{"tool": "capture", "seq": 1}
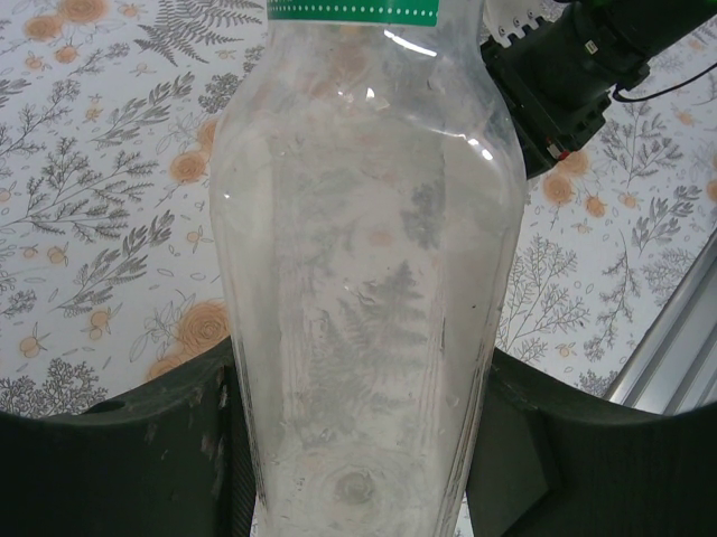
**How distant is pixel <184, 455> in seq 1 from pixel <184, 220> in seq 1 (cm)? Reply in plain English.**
Between pixel <184, 220> in seq 1 and pixel <184, 455> in seq 1, the distance is 31 cm.

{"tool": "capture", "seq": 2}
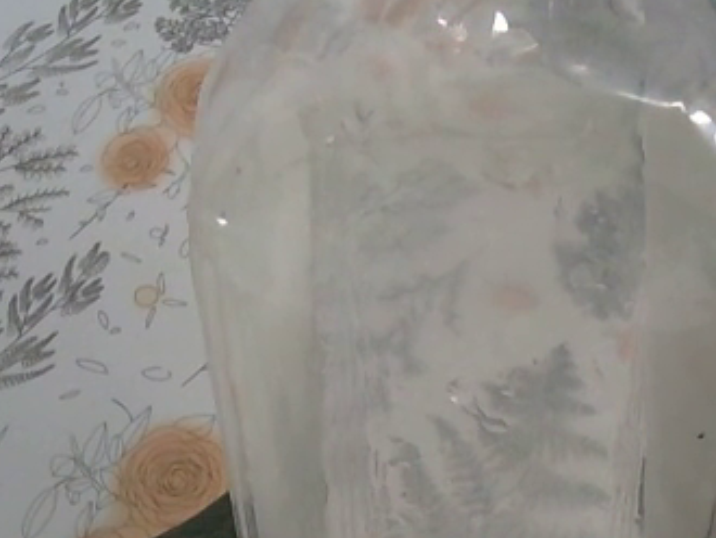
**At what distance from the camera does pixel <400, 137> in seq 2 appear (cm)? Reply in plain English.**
Seen from the camera, pixel <400, 137> in seq 2 lies at a depth of 8 cm.

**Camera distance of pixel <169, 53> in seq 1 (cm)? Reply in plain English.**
Pixel <169, 53> in seq 1 has a depth from the camera of 41 cm.

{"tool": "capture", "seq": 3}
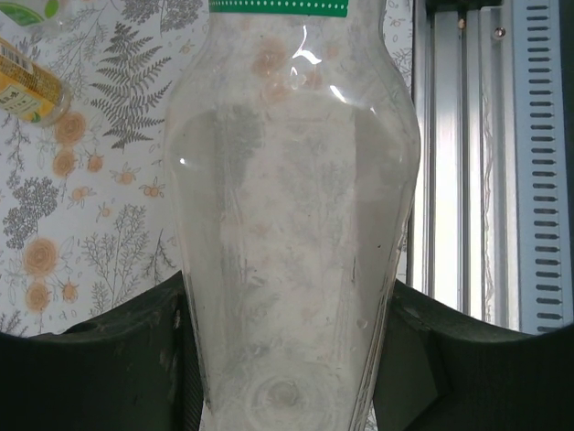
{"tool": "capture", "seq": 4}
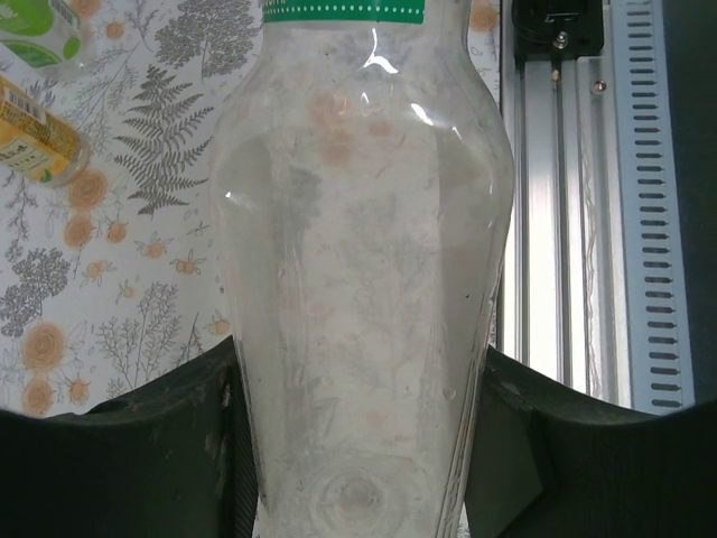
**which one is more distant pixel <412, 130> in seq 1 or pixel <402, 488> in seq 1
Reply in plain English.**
Of the two, pixel <412, 130> in seq 1 and pixel <402, 488> in seq 1, the farther is pixel <402, 488> in seq 1.

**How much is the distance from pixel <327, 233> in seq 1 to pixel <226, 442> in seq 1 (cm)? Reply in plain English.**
The direct distance between pixel <327, 233> in seq 1 and pixel <226, 442> in seq 1 works out to 5 cm.

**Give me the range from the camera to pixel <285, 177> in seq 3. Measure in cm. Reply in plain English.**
The estimated depth of pixel <285, 177> in seq 3 from the camera is 8 cm.

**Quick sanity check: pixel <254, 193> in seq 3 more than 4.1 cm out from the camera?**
yes

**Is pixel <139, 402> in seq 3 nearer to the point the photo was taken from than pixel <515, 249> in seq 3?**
yes

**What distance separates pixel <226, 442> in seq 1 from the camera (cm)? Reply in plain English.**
Along the camera's viewing axis, pixel <226, 442> in seq 1 is 9 cm out.

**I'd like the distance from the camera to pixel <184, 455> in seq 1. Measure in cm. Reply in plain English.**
The range from the camera to pixel <184, 455> in seq 1 is 7 cm.

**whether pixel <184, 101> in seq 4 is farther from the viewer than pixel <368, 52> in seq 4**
yes

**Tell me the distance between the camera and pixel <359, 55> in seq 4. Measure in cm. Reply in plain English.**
Pixel <359, 55> in seq 4 has a depth from the camera of 7 cm.

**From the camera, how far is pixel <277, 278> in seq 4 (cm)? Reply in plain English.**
Pixel <277, 278> in seq 4 sits 8 cm from the camera.

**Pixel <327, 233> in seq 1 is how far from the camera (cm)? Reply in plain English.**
From the look of it, pixel <327, 233> in seq 1 is 8 cm from the camera.

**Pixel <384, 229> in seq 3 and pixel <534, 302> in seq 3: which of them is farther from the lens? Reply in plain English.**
Given pixel <384, 229> in seq 3 and pixel <534, 302> in seq 3, the farther one from the lens is pixel <534, 302> in seq 3.

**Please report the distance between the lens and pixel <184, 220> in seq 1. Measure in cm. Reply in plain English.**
From the lens, pixel <184, 220> in seq 1 is about 35 cm away.

